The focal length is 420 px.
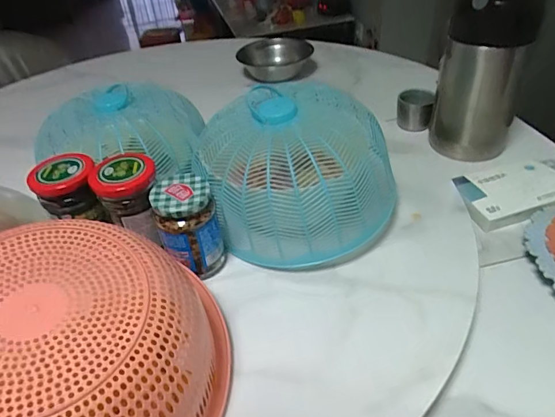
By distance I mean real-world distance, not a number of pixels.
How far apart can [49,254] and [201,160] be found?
19.3cm

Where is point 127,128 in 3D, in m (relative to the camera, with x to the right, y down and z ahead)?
(-0.213, -0.114, 0.601)

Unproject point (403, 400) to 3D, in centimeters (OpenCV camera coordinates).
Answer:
(10.2, 15.5, 34.2)

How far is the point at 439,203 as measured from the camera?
515 mm

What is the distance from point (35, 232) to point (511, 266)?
1.553 ft

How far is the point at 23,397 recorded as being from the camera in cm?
23.9

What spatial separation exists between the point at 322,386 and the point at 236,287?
0.449ft

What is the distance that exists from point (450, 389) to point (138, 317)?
274 millimetres

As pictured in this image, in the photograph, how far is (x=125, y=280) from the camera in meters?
0.300

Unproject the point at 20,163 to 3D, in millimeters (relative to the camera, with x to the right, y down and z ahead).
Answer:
(-429, -75, 705)

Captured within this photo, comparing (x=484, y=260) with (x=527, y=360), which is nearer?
(x=527, y=360)

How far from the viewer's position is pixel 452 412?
0.357 m

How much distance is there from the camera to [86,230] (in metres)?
0.327

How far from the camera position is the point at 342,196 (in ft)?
1.528

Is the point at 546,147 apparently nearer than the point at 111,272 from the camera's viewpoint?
No

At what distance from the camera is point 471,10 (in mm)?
519

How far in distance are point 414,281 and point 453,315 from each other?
1.92 inches

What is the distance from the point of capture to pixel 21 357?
0.253 metres

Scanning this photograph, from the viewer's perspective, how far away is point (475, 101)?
1.934 feet

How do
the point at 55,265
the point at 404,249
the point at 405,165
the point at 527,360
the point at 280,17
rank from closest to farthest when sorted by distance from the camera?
the point at 55,265 < the point at 527,360 < the point at 404,249 < the point at 405,165 < the point at 280,17

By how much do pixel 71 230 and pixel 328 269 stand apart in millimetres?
251

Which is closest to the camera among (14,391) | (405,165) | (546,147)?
(14,391)

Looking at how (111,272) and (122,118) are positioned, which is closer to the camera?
(111,272)
